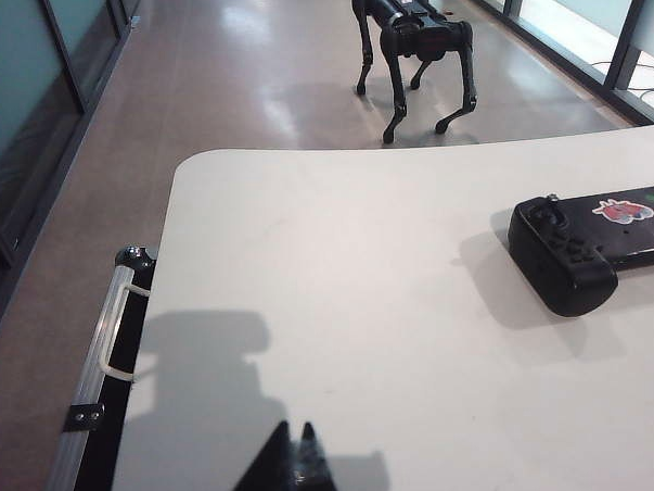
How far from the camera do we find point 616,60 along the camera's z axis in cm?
207.4

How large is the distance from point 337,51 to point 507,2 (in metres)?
1.10

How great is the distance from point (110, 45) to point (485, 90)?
191.6cm

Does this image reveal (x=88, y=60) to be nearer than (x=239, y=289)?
No

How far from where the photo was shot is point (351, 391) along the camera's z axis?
32.4 cm

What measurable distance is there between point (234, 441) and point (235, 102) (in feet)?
6.86

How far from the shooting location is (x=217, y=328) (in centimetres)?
36.5

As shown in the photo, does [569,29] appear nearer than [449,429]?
No

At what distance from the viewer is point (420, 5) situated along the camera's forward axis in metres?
1.80

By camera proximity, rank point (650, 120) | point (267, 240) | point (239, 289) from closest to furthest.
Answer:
point (239, 289)
point (267, 240)
point (650, 120)

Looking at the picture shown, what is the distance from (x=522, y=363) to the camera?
0.34m

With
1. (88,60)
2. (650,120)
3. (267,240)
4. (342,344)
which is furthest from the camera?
(88,60)

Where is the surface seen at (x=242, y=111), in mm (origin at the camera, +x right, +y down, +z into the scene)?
(-368, -585, 2159)

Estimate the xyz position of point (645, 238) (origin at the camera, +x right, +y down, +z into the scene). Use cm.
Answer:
(25.6, -0.6, 39.1)

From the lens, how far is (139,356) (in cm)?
34.7

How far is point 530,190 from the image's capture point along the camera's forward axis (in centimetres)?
49.2

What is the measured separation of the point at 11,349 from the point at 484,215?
1.22 metres

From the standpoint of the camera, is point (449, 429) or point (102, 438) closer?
point (449, 429)

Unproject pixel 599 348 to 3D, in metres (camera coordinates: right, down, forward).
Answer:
(0.194, 0.073, 0.347)

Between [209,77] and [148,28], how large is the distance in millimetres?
862

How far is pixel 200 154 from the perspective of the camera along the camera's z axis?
0.55 metres

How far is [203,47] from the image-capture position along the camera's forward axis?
8.980ft

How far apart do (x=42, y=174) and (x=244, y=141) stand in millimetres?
704
